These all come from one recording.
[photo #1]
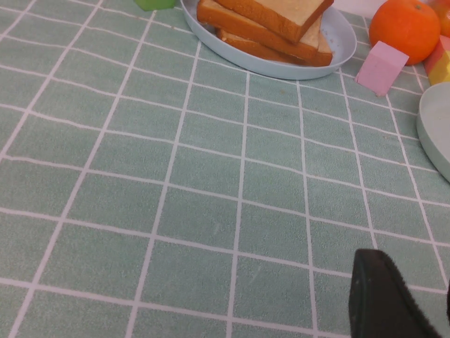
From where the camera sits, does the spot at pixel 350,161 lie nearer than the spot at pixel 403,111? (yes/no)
yes

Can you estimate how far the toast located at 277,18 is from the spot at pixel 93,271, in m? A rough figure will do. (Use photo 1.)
0.26 m

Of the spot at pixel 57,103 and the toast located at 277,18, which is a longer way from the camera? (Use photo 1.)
the toast located at 277,18

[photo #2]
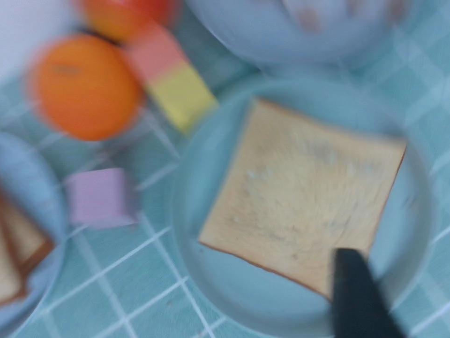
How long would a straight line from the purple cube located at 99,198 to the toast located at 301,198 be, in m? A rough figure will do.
0.14 m

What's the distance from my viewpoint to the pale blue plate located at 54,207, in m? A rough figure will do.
0.34 m

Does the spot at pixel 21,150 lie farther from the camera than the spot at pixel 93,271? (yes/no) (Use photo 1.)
yes

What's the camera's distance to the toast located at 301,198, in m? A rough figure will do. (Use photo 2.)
0.27 m

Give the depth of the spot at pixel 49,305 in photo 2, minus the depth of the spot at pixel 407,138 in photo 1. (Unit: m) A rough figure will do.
-0.05 m

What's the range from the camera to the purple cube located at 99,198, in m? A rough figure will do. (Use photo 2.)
0.30 m

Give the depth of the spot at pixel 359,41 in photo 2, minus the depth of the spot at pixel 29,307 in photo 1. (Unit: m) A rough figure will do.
0.11 m

